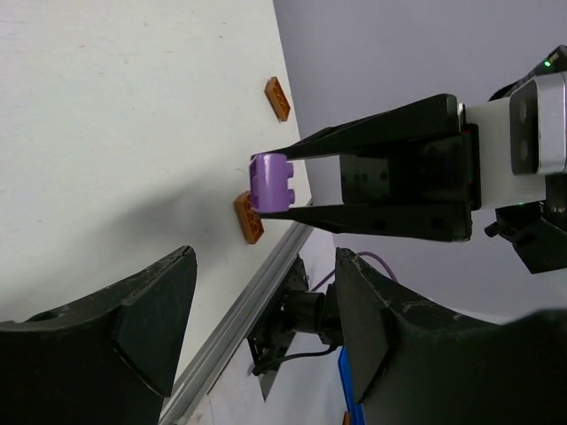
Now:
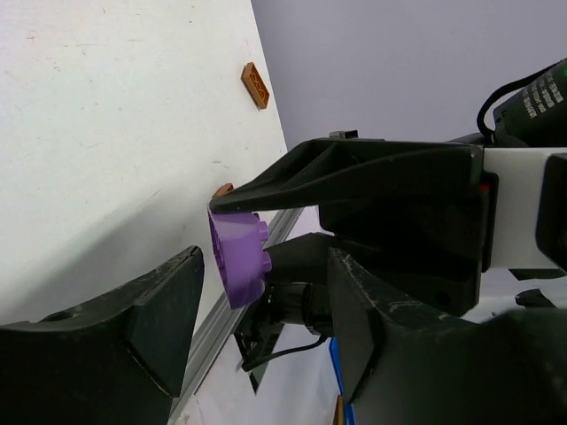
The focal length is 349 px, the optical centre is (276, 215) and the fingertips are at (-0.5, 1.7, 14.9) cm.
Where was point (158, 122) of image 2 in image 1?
[187, 128]
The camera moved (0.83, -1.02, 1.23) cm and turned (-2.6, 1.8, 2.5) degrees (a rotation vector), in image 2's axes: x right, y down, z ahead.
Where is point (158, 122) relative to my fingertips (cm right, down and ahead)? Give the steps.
Match in image 1: (187, 128)
Lens distortion: small
Without the rotation = (187, 128) rotated by (2.6, -1.8, -2.5) degrees = (170, 114)
Disparity in x = 170 - 158 = 12 px
Pixels from centre = 170 - 276 = -106 px
Depth = (focal length × move right - pixels from centre × move ahead) / disparity = (349 × 0.83 - (-106) × 1.23) / 12 = (289.67 - (-130.38)) / 12 = 420.05 / 12 = 35.0 cm
Right of the camera ≈ -12.0 cm
Down from the camera ≈ -9.4 cm
From the fingertips = (right, down, depth) - fingertips = (-12.0, -9.4, 35.0) - (-0.5, 1.7, 14.9) = (-11.5, -11.1, 20.1) cm
Between the fingers? no
